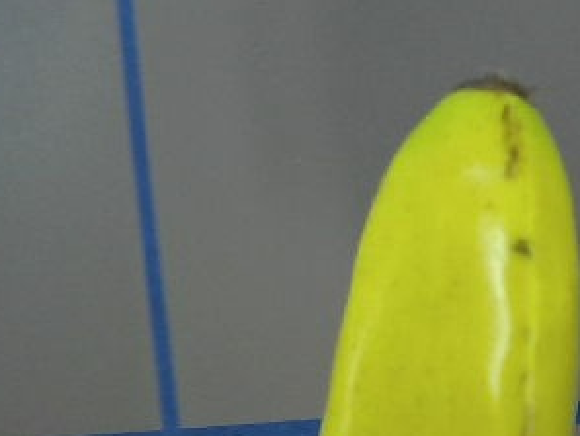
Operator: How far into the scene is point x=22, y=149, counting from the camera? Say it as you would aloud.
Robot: Twenty-one inches.
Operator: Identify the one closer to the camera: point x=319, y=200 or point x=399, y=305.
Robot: Point x=399, y=305.
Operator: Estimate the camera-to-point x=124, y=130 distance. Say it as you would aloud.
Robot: Twenty inches.
